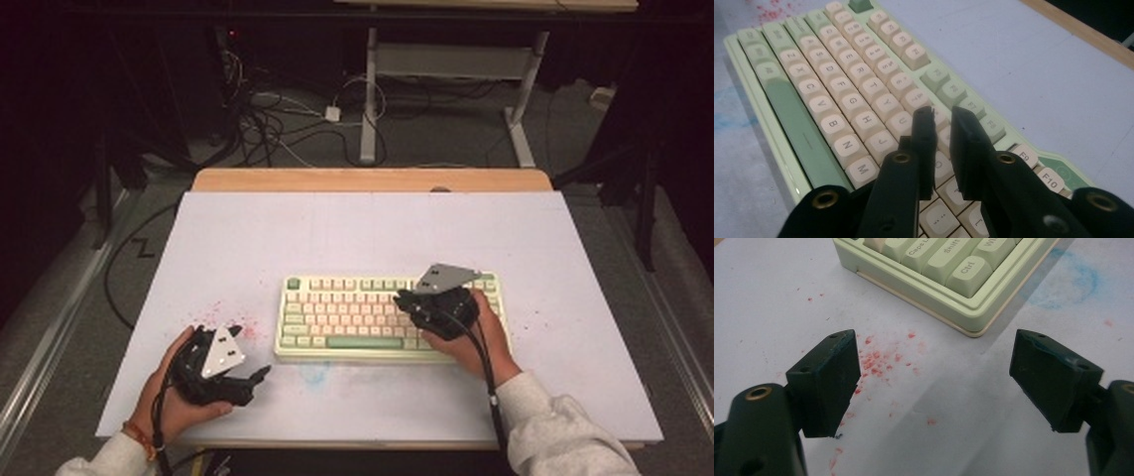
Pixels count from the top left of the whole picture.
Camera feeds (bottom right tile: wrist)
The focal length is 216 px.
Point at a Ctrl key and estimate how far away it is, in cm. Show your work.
Location: (972, 269)
Endpoints: (956, 291), (983, 259)
Span in the image = √((983 − 956)² + (291 − 259)²) = 42 px
Physical span ≈ 2.2 cm
Distance from the camera = focal length × physical span ÷ span in the image = 216 × 2.2 ÷ 42 = 11.3 cm
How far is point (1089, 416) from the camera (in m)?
0.071
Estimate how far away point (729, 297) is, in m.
0.226
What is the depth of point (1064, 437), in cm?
9.8
